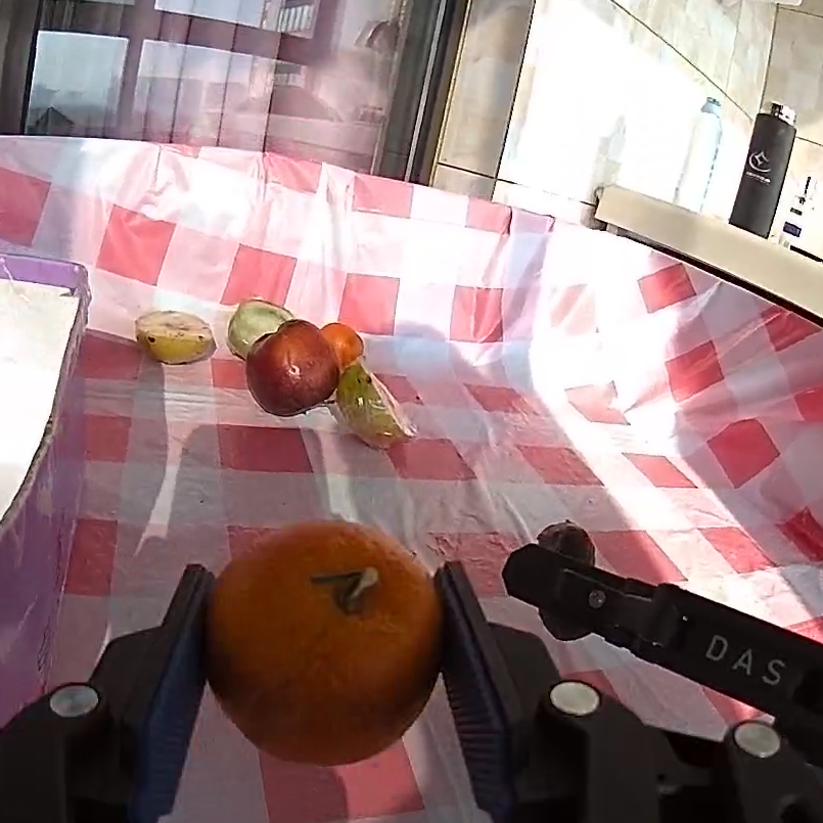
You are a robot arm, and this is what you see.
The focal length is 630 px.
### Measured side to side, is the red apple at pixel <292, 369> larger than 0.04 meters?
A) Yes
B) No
A

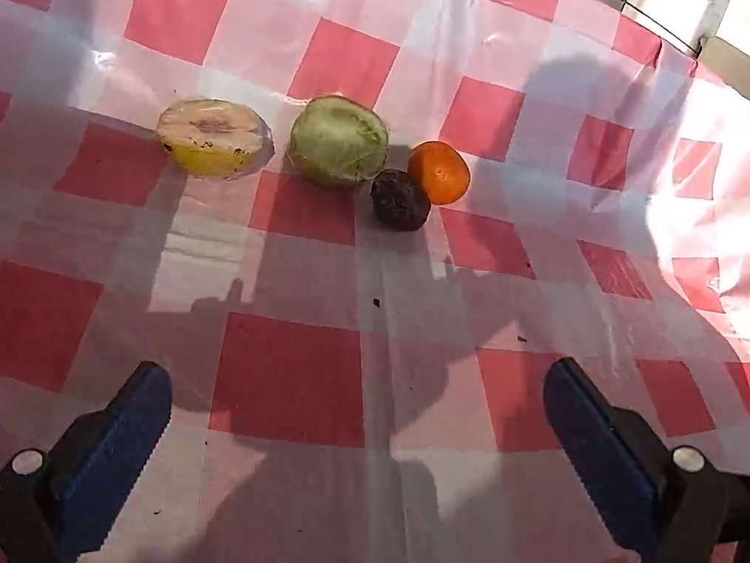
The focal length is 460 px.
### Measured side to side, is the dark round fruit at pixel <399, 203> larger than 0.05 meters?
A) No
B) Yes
A

